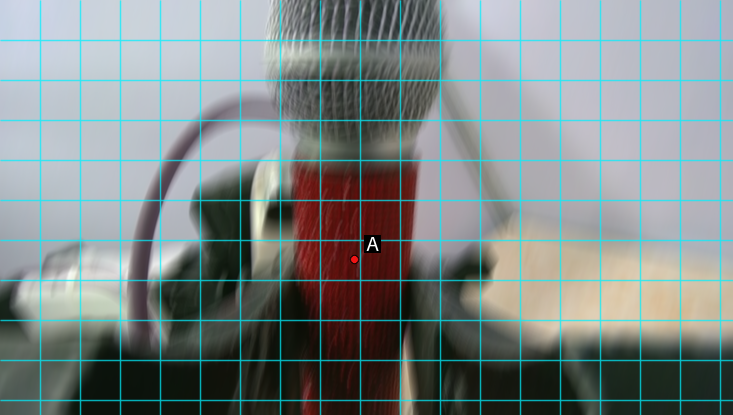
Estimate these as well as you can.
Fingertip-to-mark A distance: 4.1 cm.
